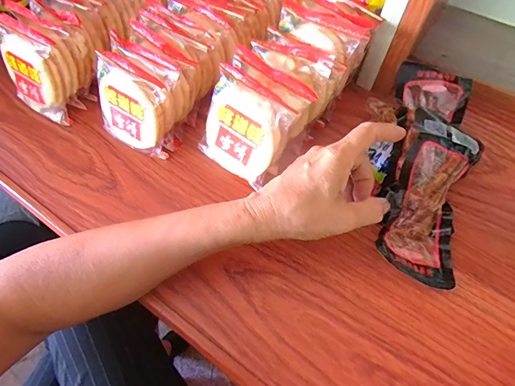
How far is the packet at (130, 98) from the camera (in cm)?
36.0
